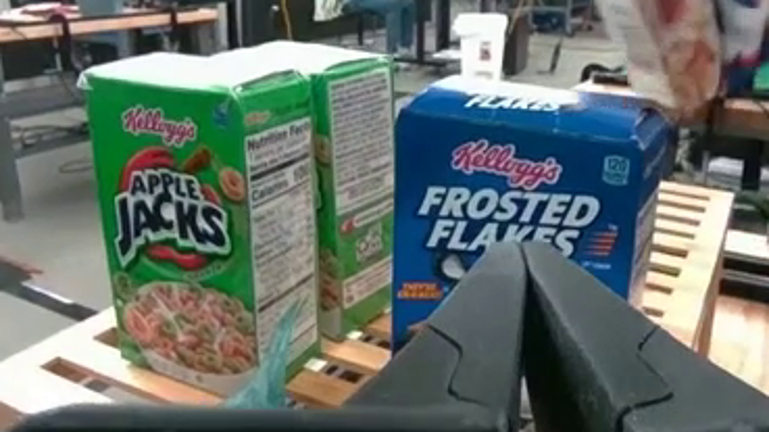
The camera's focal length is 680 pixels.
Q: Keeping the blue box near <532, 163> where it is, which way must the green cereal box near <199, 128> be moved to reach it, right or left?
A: right
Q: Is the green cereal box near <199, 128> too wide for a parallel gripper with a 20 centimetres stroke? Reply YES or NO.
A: NO
